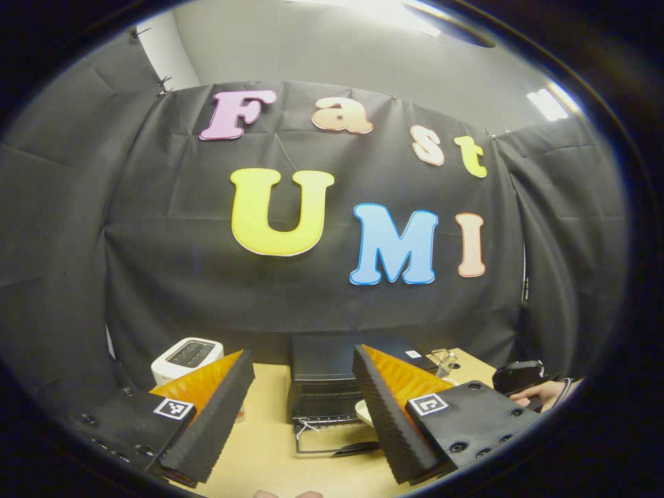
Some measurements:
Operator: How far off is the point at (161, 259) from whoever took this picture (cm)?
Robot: 61.3 cm.
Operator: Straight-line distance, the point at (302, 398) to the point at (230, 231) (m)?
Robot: 0.613 m.
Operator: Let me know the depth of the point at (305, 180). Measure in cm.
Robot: 75.1 cm.
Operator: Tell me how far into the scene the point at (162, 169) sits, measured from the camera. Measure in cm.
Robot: 62.6 cm.
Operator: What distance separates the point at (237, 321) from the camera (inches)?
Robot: 26.9 in.
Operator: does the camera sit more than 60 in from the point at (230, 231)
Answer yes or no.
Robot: No.
